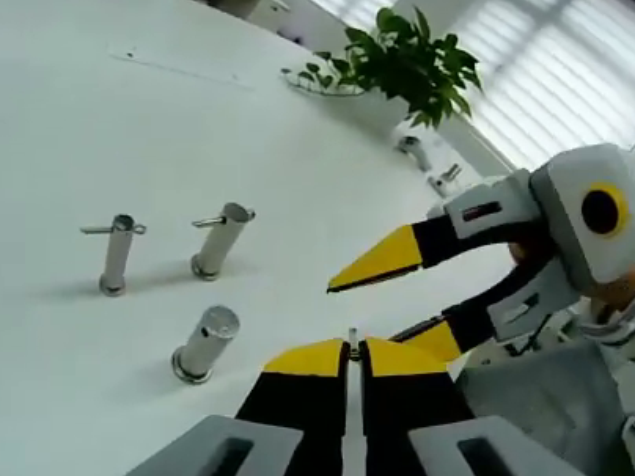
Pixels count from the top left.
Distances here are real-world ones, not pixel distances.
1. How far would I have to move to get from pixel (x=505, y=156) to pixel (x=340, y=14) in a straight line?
around 2.26 metres
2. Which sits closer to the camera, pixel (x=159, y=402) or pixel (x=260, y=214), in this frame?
pixel (x=159, y=402)
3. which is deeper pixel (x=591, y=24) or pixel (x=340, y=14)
pixel (x=340, y=14)
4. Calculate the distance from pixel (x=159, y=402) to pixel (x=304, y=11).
around 4.03 metres
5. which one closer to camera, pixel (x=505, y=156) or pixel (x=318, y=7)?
pixel (x=505, y=156)
